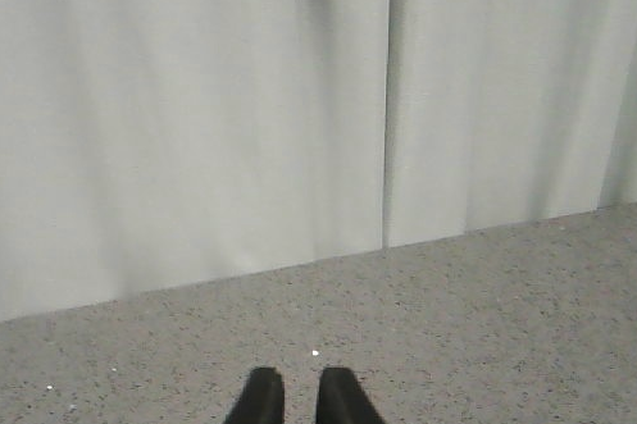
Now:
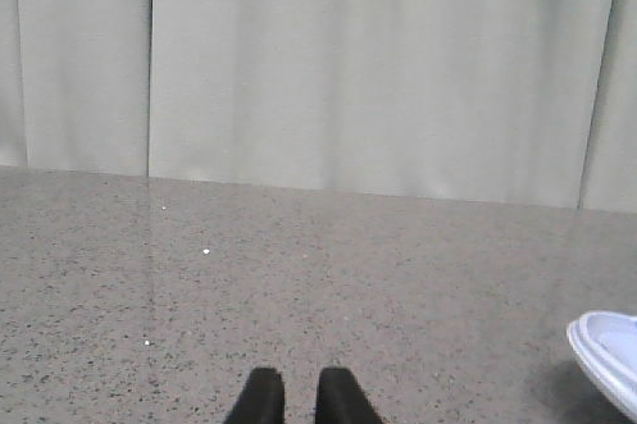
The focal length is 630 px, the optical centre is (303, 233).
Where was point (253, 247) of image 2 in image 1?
out of view
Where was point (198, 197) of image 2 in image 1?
out of view
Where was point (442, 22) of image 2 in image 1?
[210, 100]
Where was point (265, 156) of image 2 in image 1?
[37, 283]
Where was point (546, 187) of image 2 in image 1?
[352, 234]
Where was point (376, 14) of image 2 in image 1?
[129, 105]
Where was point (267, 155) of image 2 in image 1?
[38, 281]
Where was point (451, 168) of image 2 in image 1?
[254, 240]
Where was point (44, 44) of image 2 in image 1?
out of view
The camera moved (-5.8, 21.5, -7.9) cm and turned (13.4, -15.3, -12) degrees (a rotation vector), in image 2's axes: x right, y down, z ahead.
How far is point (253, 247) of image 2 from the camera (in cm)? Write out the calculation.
In image 1: out of view, so can't triangulate
Depth ≈ 47.7 cm
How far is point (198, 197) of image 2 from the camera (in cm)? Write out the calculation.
In image 1: out of view, so can't triangulate
Depth ≈ 58.8 cm
